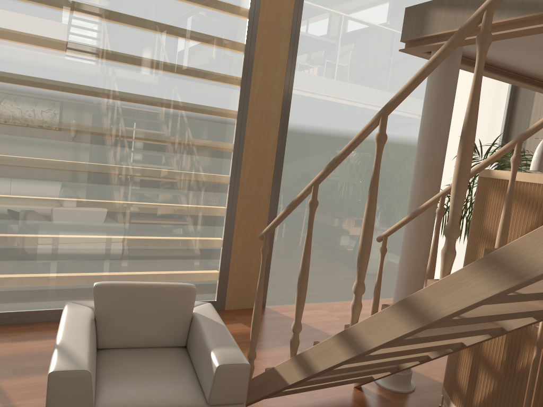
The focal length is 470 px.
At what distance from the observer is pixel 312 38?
15.2ft

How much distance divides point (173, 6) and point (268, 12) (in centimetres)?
90

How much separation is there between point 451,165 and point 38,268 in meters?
4.75

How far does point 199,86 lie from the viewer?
13.6 ft

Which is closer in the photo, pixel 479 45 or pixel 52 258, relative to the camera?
pixel 479 45

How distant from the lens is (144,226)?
409 cm

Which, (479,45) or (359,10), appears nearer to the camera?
(479,45)

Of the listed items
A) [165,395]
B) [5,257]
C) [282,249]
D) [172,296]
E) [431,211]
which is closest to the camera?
[165,395]

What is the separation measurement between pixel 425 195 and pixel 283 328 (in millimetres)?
1858

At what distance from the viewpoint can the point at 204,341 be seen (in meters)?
2.45

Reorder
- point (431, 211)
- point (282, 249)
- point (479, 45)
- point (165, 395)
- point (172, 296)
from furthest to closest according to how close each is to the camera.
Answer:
1. point (282, 249)
2. point (431, 211)
3. point (172, 296)
4. point (165, 395)
5. point (479, 45)

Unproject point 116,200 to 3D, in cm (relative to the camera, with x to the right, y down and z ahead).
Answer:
(-130, -3, 394)

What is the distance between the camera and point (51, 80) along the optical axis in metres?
3.57

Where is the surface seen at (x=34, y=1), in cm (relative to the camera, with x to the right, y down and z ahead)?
(-174, -148, 344)

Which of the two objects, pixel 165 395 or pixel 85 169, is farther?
pixel 85 169

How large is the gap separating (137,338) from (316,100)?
3.05m

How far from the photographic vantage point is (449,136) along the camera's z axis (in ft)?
19.1

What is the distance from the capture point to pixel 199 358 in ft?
8.02

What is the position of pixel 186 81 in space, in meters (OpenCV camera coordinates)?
(-0.74, -1.06, 4.08)

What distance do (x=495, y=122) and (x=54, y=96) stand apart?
5290 mm

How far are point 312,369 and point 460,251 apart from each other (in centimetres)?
463

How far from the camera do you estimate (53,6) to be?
3.50m

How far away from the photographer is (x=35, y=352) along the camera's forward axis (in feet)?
10.8
